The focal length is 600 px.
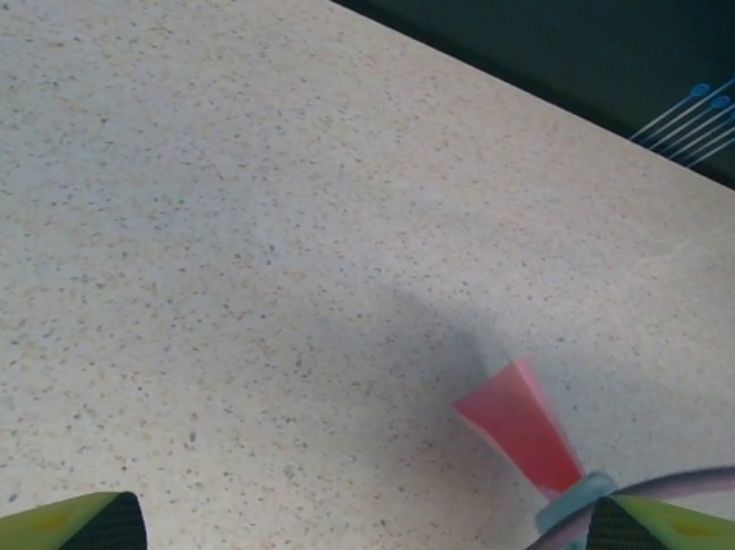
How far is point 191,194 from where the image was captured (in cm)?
40.6

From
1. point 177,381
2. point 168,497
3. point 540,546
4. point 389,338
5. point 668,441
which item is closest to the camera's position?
point 540,546

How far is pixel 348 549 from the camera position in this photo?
1.185ft

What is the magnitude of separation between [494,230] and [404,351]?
165mm

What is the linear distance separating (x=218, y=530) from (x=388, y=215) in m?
0.269

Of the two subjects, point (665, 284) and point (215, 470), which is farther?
point (665, 284)

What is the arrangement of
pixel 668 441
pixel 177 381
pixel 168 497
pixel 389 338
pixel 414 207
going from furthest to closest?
pixel 668 441, pixel 414 207, pixel 389 338, pixel 177 381, pixel 168 497

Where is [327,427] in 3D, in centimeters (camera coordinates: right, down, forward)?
(-2.7, 10.1, 38.7)

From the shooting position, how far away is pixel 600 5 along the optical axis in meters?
0.580

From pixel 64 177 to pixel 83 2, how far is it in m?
0.145

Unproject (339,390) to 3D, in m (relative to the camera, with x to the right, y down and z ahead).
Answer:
(-0.019, 0.079, 0.402)

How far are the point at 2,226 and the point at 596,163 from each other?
579 mm

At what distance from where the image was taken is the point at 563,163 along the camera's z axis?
0.636 m

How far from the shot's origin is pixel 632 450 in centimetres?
52.1

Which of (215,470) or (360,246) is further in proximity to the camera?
(360,246)

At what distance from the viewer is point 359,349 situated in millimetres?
423

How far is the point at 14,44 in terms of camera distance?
386mm

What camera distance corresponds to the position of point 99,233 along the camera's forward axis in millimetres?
364

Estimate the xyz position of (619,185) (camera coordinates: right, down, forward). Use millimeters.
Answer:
(284, -101, 676)

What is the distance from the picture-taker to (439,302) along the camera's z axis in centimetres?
47.7

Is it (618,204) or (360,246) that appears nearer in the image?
(360,246)

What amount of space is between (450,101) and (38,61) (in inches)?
13.96

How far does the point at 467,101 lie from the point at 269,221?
0.274m
